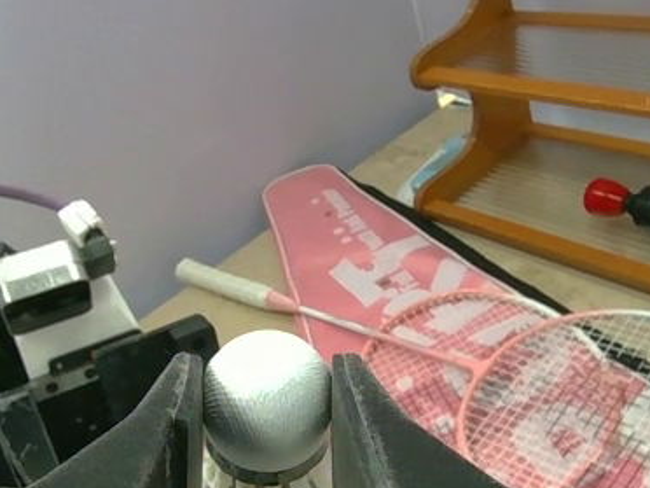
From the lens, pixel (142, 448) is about 0.09 m away.
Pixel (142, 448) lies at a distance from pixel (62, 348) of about 0.30 m.
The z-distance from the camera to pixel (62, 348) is 0.37 m.
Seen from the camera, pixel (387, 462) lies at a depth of 0.09 m.
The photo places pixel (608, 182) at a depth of 0.71 m.
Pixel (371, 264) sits 0.78 m from the camera.
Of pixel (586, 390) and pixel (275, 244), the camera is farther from pixel (275, 244).
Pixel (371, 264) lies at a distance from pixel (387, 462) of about 0.69 m.
